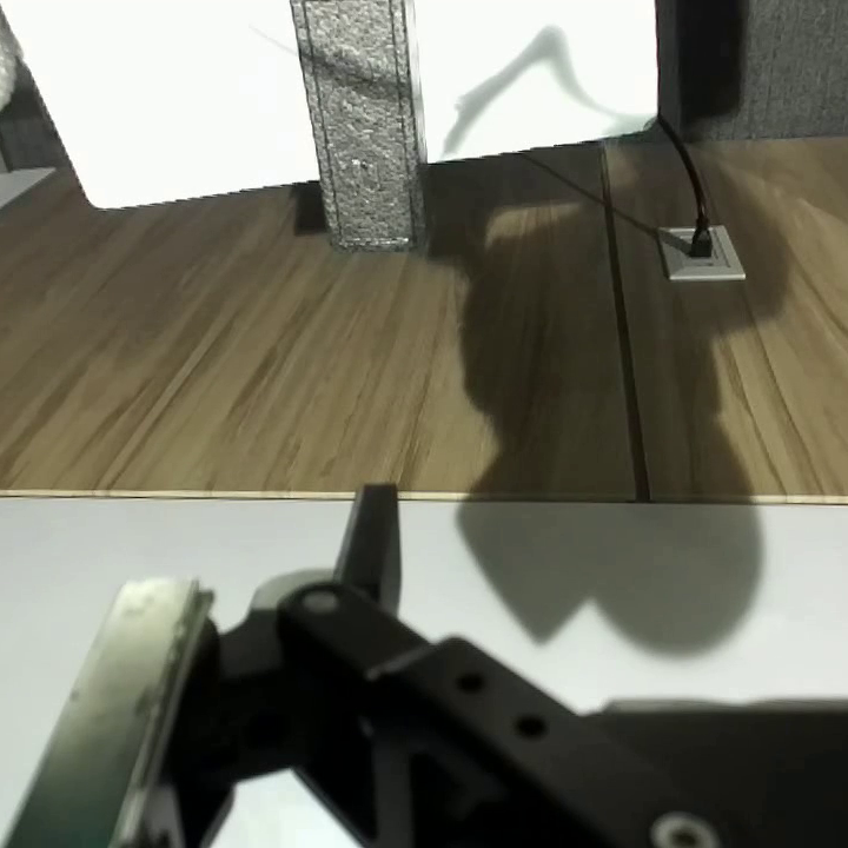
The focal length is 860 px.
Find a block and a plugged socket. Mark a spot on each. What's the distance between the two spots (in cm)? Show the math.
Block: pixel (366, 131), depth ≈ 39.5 cm
Plugged socket: pixel (704, 264), depth ≈ 98.7 cm
Offset across the image ≈ 31.1 cm
Depth offset = 98.7 - 39.5 = 59.2 cm
Total distance = sqrt(offset across the image^2 + depth offset^2) = sqrt(31.1^2 + 59.2^2) = 66.9 cm
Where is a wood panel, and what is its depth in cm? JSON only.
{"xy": [201, 352], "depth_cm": 89.0}
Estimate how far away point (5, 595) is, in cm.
61.4
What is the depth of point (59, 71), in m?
0.431
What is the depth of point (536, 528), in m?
0.641
